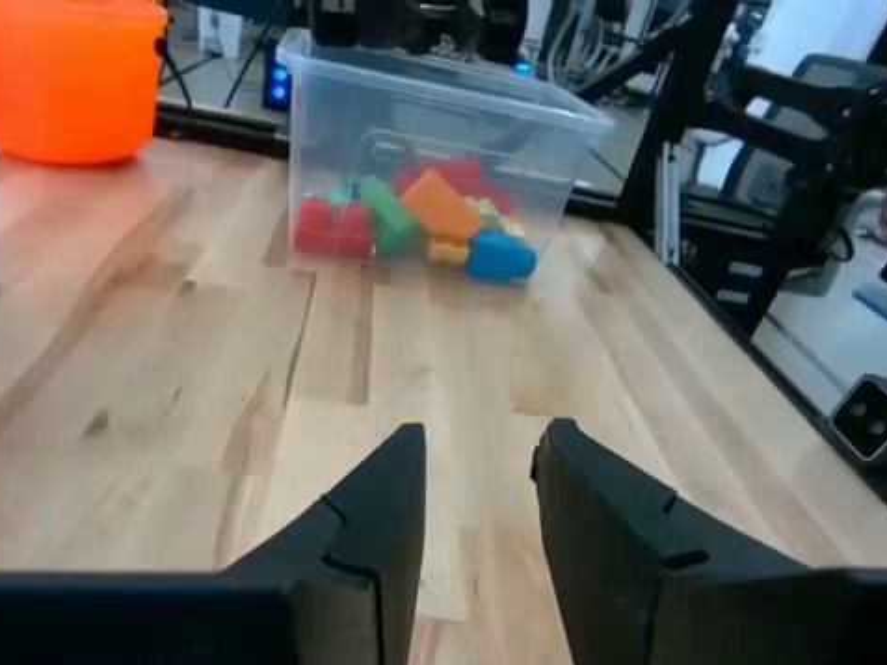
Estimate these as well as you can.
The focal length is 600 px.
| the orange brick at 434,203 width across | 1.5 inches. |
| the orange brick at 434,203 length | 2.5 inches. |
